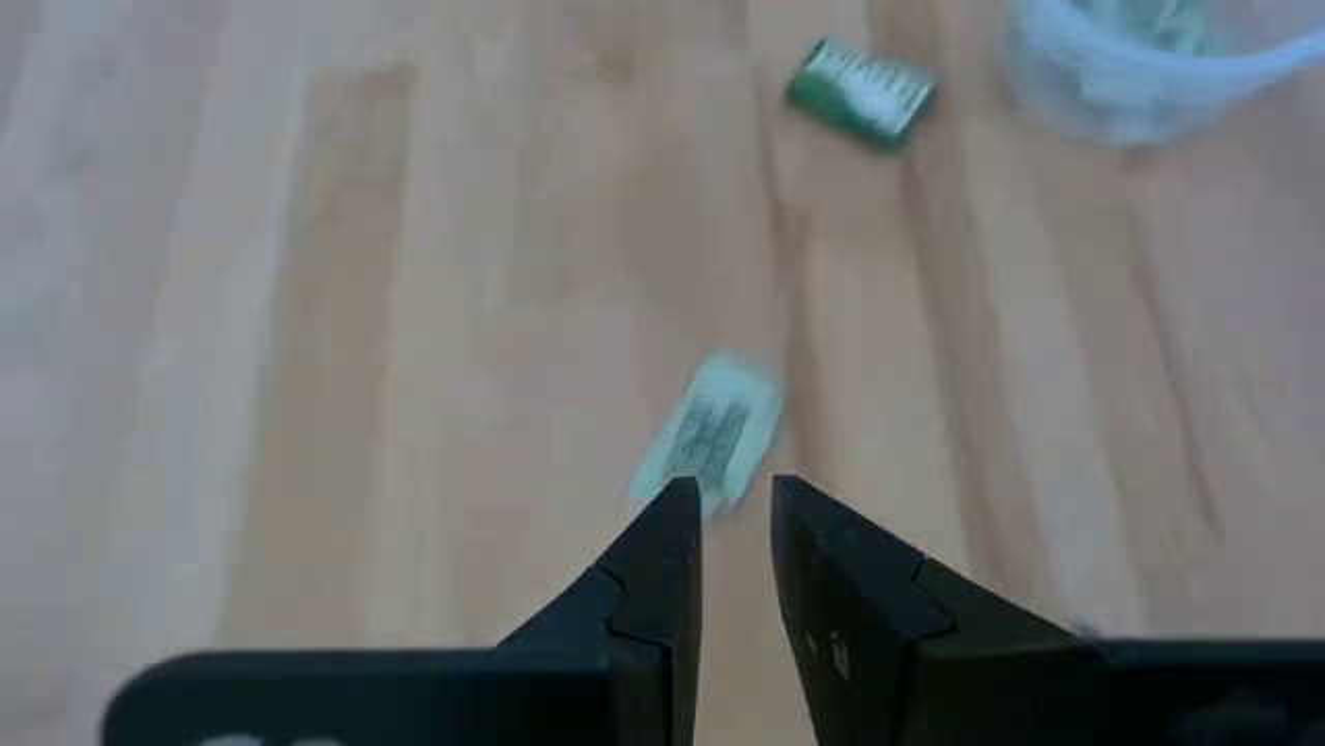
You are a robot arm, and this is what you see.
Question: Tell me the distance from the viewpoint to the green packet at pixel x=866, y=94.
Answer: Close to 9.8 inches.

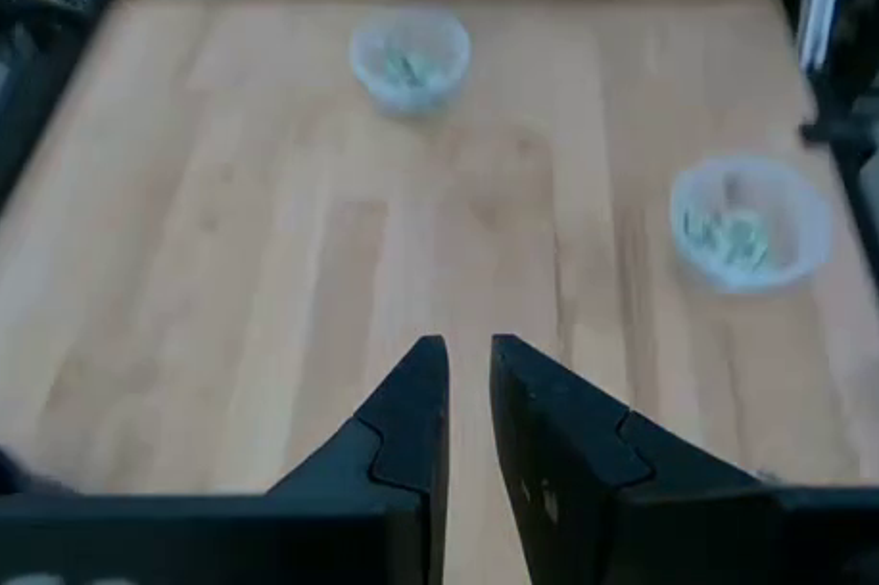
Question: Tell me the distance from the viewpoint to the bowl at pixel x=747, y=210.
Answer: Close to 19.3 inches.

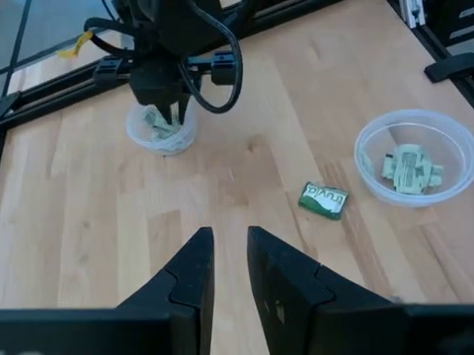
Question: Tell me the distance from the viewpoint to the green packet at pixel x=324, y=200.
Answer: Close to 14.5 inches.

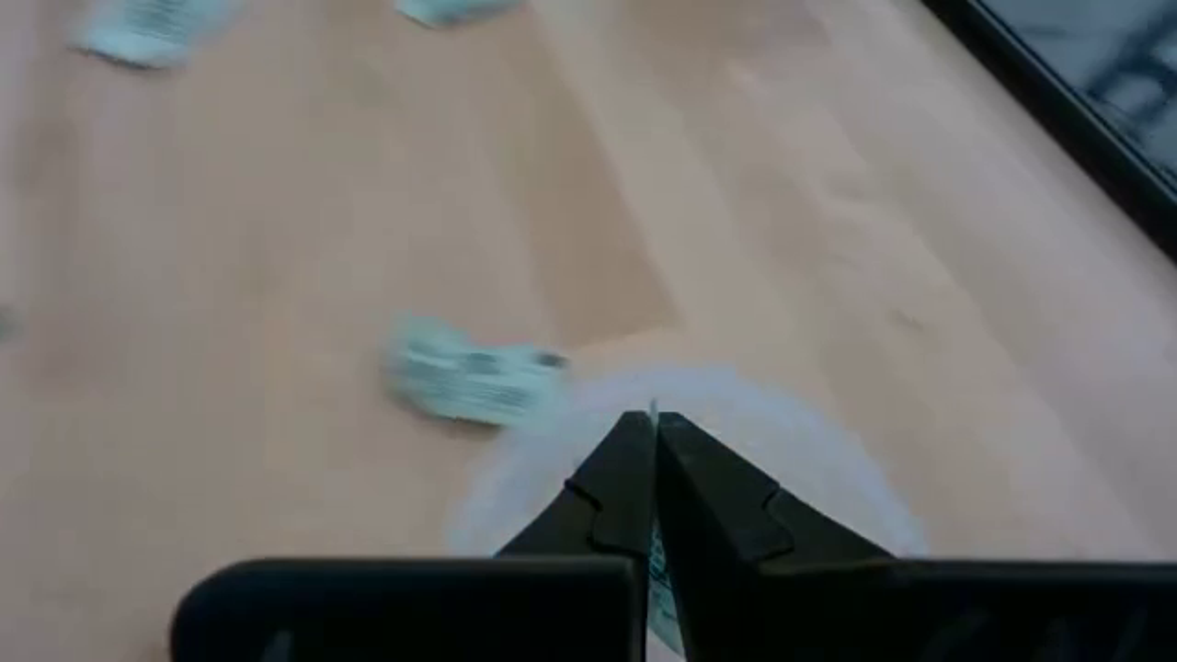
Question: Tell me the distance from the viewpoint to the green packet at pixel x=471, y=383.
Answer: Close to 7.0 inches.

